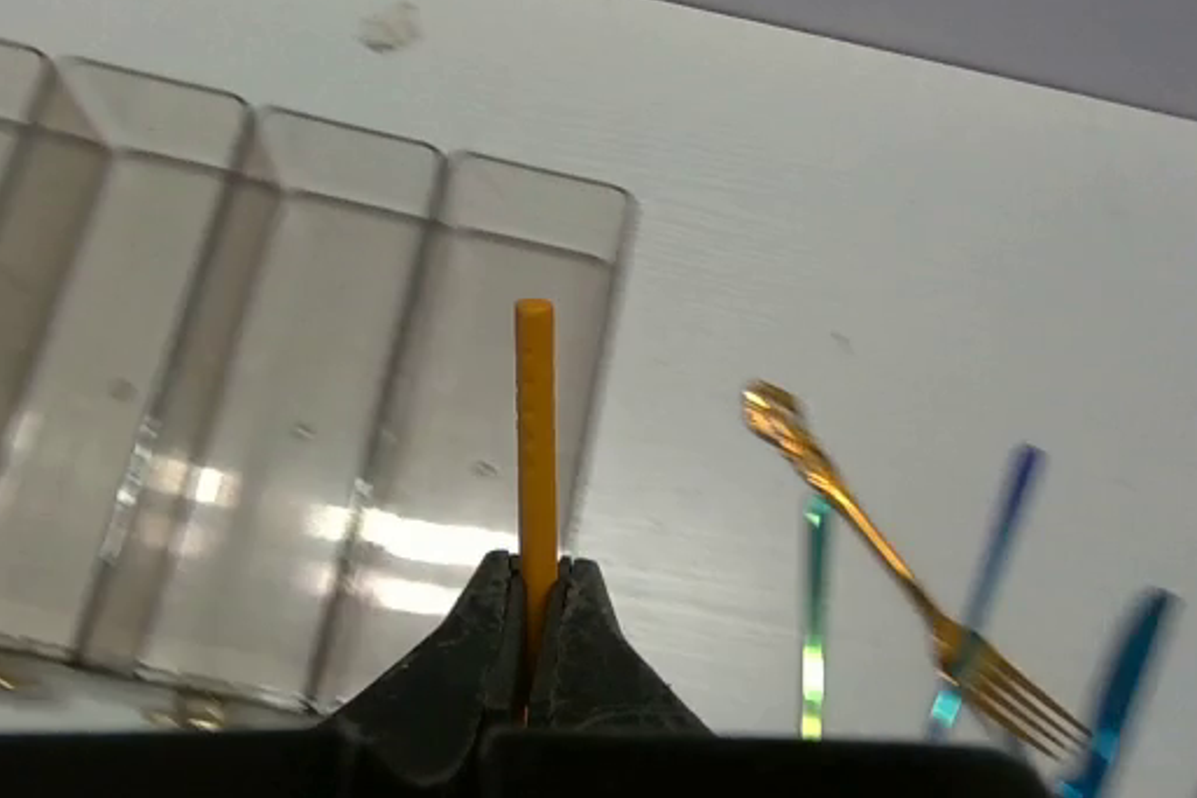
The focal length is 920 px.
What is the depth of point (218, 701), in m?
0.364
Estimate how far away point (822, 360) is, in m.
0.445
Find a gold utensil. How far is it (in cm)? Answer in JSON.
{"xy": [995, 687], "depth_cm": 41.9}
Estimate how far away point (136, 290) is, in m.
0.397
